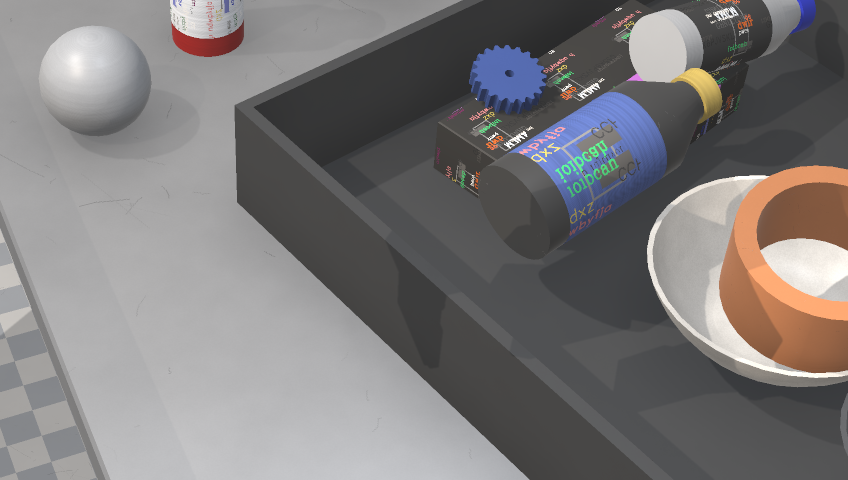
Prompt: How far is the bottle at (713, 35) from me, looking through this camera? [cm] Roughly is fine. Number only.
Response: 93

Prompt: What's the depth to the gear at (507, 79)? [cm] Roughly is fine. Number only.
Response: 93

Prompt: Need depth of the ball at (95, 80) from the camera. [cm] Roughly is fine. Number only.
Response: 91

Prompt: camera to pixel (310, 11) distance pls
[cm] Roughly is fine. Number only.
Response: 106

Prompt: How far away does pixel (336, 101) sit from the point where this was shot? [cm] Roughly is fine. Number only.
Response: 92

